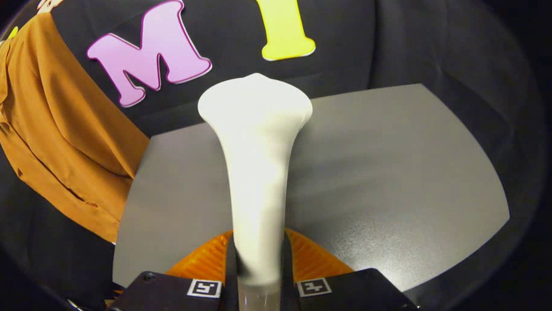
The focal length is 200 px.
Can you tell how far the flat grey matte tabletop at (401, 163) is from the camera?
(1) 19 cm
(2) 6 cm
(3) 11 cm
(1)
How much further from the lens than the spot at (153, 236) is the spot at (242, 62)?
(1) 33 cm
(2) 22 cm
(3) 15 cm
(1)
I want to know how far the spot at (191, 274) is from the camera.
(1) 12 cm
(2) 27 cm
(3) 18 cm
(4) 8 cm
(4)
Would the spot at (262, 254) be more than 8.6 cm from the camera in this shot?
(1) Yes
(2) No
(1)
